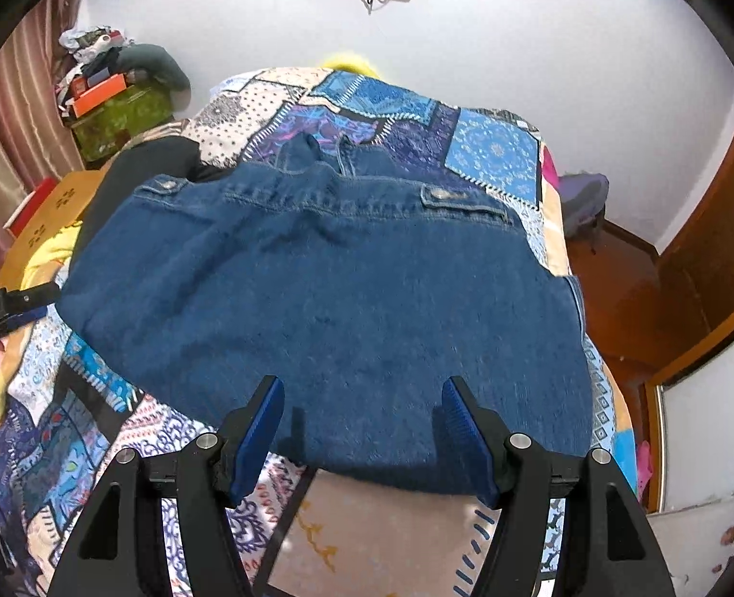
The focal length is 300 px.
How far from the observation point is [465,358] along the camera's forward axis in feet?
0.549

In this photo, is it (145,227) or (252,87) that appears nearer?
(145,227)

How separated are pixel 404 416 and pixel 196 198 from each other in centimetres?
25.8

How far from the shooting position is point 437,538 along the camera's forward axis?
0.111m

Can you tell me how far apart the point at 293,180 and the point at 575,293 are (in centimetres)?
25.3

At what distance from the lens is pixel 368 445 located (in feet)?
0.452

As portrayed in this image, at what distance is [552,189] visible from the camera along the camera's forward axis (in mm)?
517

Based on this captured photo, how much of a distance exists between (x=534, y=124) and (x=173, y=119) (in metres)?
1.870

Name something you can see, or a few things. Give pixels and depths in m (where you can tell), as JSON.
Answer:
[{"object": "folded blue denim garment", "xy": [331, 289], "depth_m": 0.196}, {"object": "green box", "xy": [120, 115]}, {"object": "patchwork bedspread", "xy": [495, 149], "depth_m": 0.490}, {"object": "brown floor", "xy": [625, 298]}, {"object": "wooden door", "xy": [706, 231]}, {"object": "black garment", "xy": [144, 168], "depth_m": 0.305}]

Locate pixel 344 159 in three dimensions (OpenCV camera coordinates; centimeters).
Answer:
(-2.2, -14.1, 27.6)

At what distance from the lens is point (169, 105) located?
1.074m

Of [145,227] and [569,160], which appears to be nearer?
[145,227]

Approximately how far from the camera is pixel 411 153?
0.456 m

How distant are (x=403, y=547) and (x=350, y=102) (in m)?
0.652

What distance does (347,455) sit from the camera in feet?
0.444

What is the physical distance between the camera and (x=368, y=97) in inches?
20.27

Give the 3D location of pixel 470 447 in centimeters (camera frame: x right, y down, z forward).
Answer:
(3.2, 4.5, 7.8)

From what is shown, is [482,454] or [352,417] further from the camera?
[352,417]
